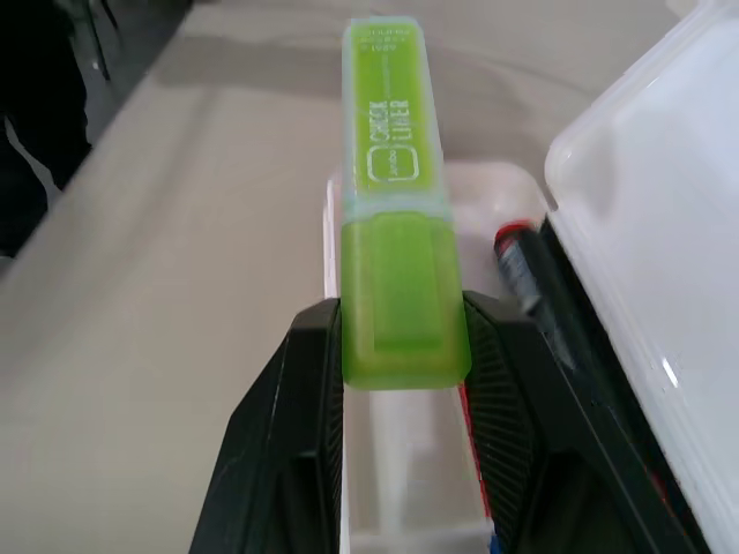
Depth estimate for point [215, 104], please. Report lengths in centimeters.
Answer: 25.1 centimeters
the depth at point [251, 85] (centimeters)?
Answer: 26.4 centimeters
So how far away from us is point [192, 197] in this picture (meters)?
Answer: 0.206 meters
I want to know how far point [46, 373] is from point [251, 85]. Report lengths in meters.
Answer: 0.187 meters
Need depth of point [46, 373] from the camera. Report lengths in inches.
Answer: 6.0 inches
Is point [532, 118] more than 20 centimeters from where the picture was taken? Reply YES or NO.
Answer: YES
